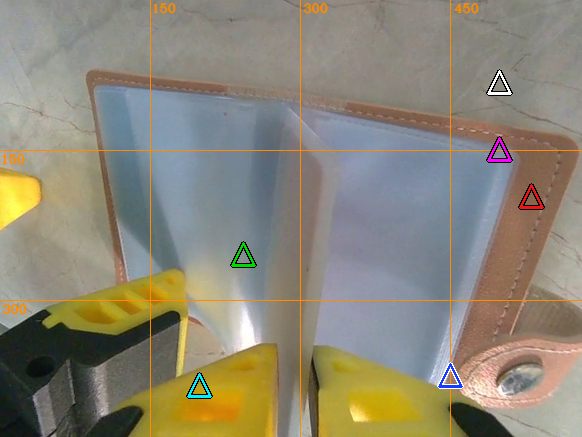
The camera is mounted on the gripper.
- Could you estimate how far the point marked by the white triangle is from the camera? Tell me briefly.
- That's 10.3 cm.
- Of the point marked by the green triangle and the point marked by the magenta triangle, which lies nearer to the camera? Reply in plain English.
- The point marked by the magenta triangle, by the look of it.
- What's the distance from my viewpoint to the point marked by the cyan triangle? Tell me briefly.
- Maybe 7.1 cm.
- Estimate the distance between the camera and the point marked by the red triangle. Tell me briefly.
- About 10.4 cm from the camera.
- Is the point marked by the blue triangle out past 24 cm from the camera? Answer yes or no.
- No
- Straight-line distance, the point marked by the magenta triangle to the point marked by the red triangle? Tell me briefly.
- Just about 1.5 cm.
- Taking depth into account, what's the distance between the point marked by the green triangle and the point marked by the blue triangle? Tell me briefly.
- My estimate is 7.9 cm.
